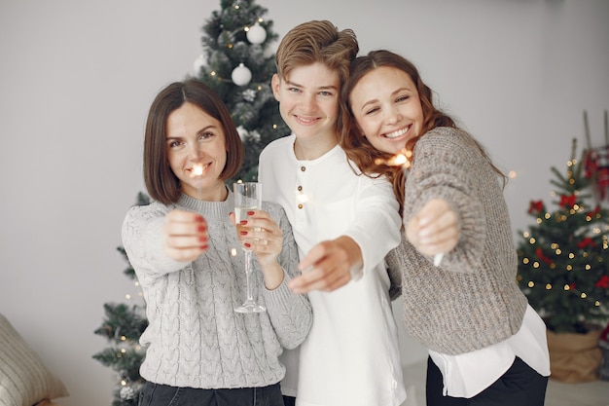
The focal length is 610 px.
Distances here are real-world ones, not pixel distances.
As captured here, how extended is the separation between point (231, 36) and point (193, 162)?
1109 mm

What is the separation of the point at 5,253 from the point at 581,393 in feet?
11.9

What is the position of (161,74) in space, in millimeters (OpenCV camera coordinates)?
(-804, -720, 3395)

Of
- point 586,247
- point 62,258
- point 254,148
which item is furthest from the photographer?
point 586,247

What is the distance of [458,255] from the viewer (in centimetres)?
115

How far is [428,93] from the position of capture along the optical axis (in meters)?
1.68

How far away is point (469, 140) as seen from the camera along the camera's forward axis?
1.49 metres

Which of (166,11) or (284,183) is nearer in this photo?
(284,183)

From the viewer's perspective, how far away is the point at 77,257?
318cm

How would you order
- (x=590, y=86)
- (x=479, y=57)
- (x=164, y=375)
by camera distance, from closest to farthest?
(x=164, y=375) < (x=479, y=57) < (x=590, y=86)

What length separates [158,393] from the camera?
152 cm

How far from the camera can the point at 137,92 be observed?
3320 mm

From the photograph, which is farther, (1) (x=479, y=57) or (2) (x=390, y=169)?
(1) (x=479, y=57)

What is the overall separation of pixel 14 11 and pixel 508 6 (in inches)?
163

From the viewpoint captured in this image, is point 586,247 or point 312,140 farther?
point 586,247

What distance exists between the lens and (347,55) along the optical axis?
5.70 ft

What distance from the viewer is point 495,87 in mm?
5312

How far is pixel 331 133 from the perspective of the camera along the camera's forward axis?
1788 mm

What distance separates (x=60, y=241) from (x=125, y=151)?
59cm

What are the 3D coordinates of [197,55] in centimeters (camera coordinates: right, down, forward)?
(-62, -85, 350)

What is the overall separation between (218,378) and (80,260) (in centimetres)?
195

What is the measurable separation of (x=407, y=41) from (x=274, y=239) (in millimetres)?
3607

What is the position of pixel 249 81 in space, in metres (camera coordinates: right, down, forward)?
(-0.23, -0.50, 2.50)
